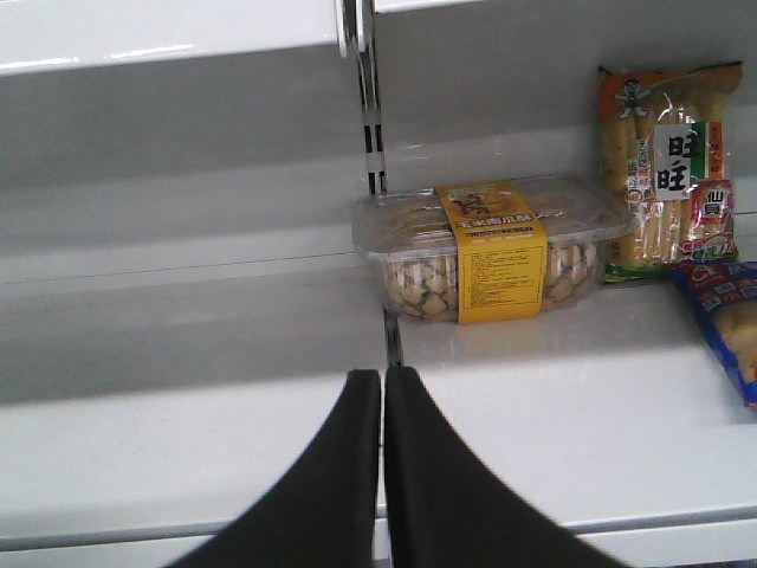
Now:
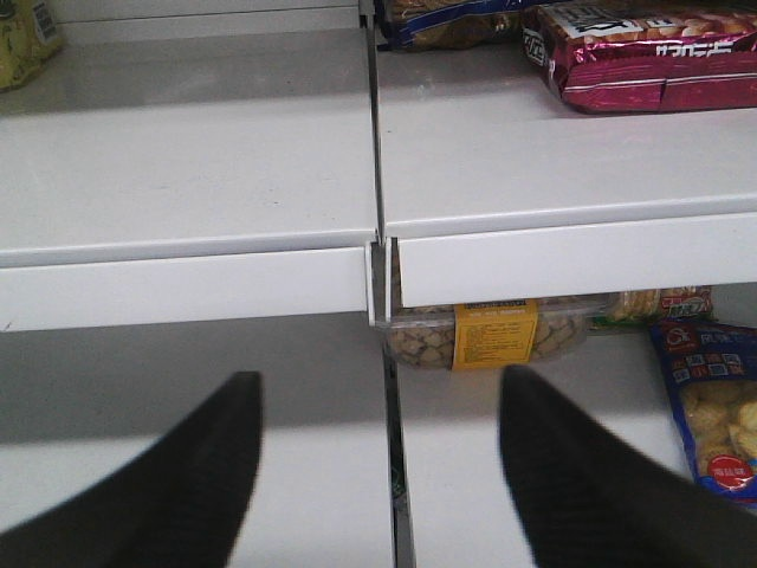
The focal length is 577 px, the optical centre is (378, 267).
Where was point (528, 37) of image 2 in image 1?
out of view
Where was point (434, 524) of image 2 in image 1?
hidden
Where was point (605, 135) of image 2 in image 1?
out of view
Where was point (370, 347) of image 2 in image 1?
[370, 310]
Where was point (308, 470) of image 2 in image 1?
[299, 417]
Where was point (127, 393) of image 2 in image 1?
[105, 366]
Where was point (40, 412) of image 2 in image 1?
[10, 386]
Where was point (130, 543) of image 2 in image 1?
on the gripper
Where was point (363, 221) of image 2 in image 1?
out of view
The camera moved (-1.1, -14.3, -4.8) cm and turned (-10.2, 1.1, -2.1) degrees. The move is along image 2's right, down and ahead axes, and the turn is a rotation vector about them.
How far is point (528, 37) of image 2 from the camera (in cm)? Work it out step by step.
Match in image 1: out of view, so can't triangulate
Estimated depth ≈ 37.4 cm
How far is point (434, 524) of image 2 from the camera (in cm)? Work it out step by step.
Match in image 1: hidden, so can't triangulate
Estimated depth ≈ 45.2 cm
